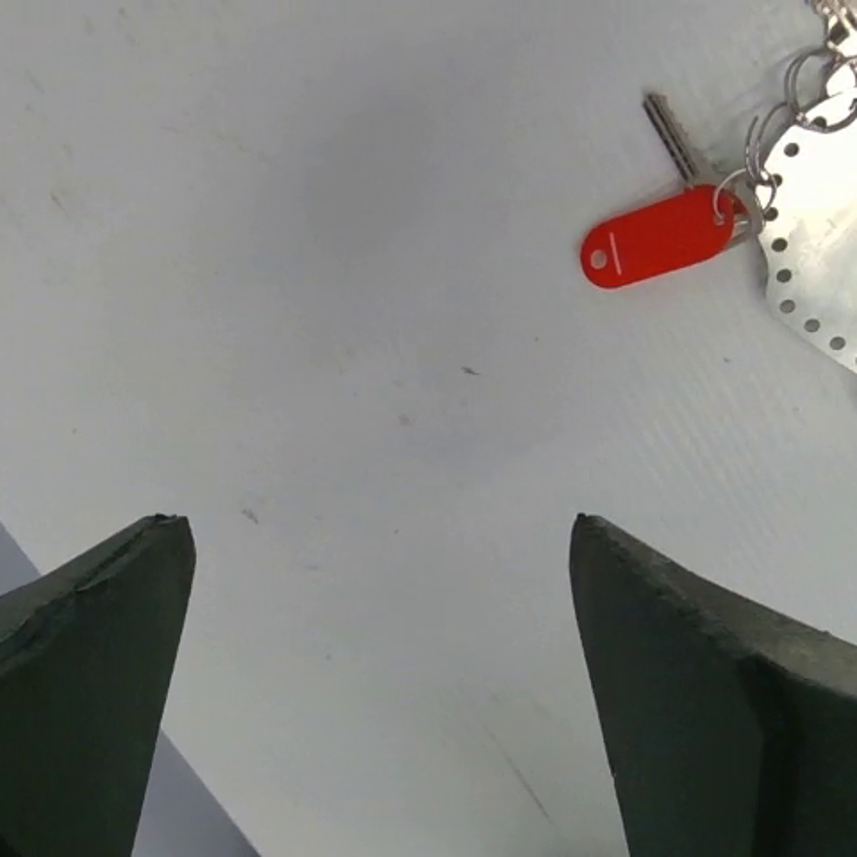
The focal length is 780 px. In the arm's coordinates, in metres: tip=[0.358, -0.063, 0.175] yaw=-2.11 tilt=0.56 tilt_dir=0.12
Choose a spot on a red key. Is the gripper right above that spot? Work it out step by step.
Red key: at (666, 236)
Spot straight below the gripper: (536, 314)
Gap right in the image ~ 0.040 m
Gap up in the image ~ 0.032 m
Image right, in the arm's axes = (cos(yaw), sin(yaw)) = (cos(-2.11), sin(-2.11)) = (-0.513, -0.858)
Image up, in the arm's axes = (-sin(yaw), cos(yaw)) = (0.858, -0.513)
Move = gap right * image right + gap up * image up = 0.040 * (-0.513, -0.858) + 0.032 * (0.858, -0.513) = (0.007, -0.051) m
Target = tip + move = (0.358, -0.063) + (0.007, -0.051) = (0.365, -0.114) m
Length of the move = sqrt(0.007**2 + (-0.051)**2) = 0.051 m
Lined up (within 0.02 m)? 0.051 >= 0.02, so no
